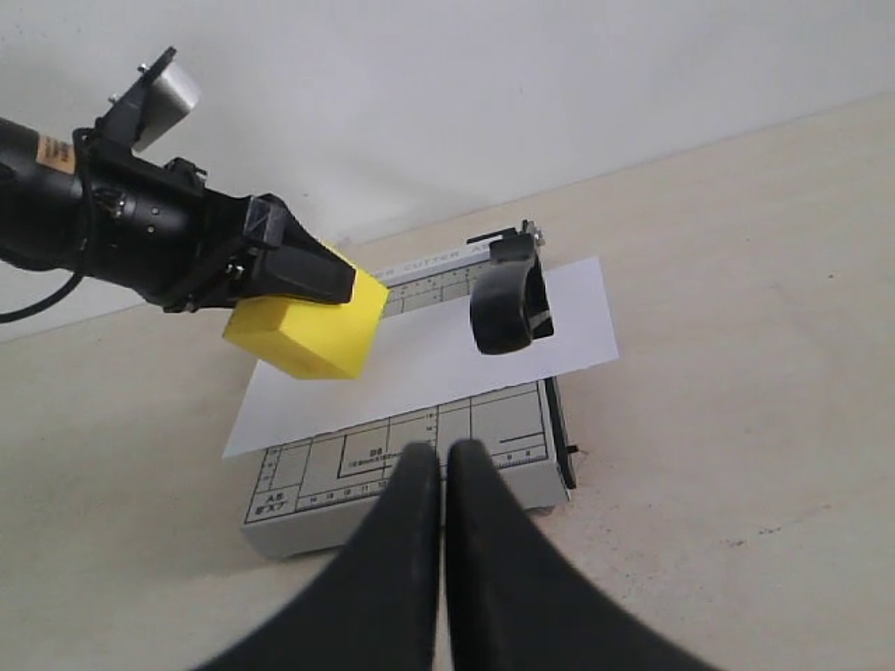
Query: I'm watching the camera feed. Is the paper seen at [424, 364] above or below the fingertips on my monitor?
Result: above
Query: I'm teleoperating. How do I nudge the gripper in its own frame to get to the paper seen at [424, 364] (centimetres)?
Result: left 1.0, then down 11.6, then forward 29.7
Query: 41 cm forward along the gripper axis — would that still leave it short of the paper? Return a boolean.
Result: false
